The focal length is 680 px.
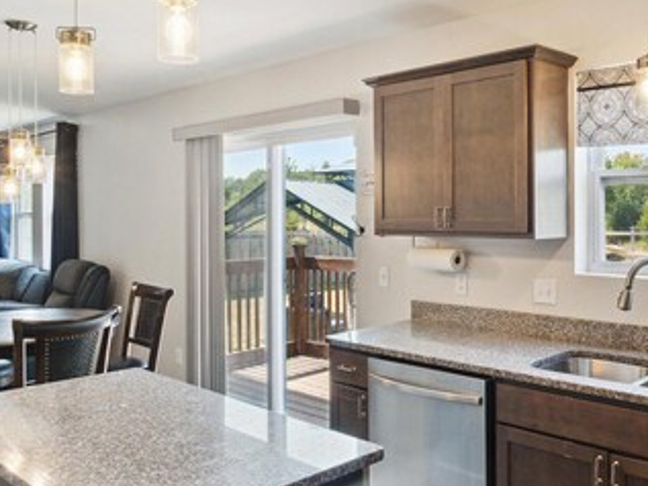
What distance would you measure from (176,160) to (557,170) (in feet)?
10.6

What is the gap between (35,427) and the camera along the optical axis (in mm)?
1792

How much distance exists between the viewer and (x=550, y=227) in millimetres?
2829

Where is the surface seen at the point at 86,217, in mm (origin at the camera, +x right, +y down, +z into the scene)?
(-2191, -242, 6527)

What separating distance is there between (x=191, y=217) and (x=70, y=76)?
3041mm

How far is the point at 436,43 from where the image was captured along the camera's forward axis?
134 inches

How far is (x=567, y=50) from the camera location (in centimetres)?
291

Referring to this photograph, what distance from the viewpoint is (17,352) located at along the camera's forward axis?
3.05m

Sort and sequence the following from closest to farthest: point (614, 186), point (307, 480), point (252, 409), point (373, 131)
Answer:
point (307, 480) < point (252, 409) < point (614, 186) < point (373, 131)

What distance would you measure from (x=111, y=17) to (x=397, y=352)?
2.19 m

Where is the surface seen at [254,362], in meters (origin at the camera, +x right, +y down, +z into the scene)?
(-0.48, 0.85, 4.91)

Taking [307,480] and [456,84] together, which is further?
[456,84]

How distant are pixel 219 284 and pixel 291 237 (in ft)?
2.43

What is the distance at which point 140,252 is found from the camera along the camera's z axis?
5764 mm

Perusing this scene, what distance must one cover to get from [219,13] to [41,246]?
16.6 feet

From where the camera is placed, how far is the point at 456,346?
285cm

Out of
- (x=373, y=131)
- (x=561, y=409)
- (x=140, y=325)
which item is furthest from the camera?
(x=140, y=325)

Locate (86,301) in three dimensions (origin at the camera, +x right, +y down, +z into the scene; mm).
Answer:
(-1964, 484, 5865)

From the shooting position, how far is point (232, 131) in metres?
4.63

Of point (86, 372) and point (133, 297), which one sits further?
point (133, 297)

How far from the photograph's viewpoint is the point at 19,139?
402 centimetres

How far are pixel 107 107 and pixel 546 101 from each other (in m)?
4.45

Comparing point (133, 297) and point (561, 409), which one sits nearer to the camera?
point (561, 409)
